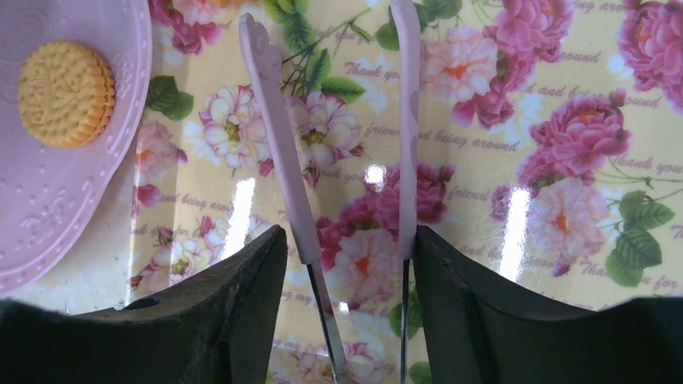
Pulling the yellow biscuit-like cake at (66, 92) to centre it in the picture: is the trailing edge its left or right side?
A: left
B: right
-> A
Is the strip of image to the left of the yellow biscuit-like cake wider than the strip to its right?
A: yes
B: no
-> B
